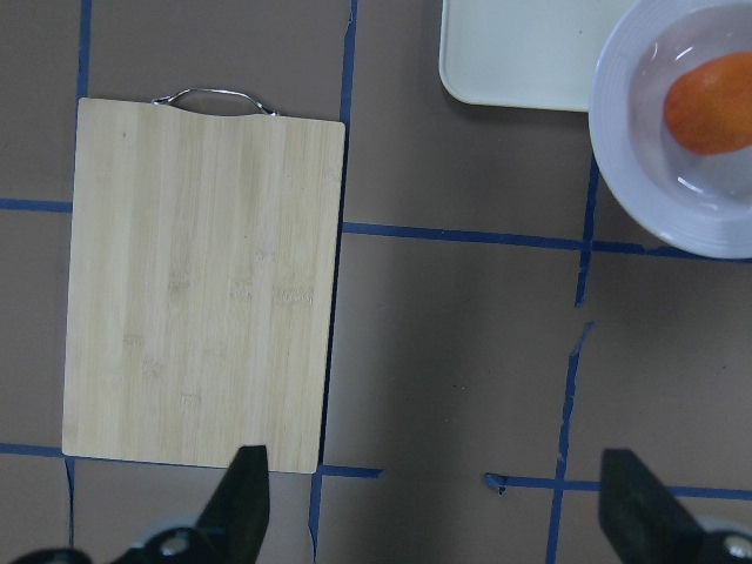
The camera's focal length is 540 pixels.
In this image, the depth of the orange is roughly 14.8in.
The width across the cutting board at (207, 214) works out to 9.6in.
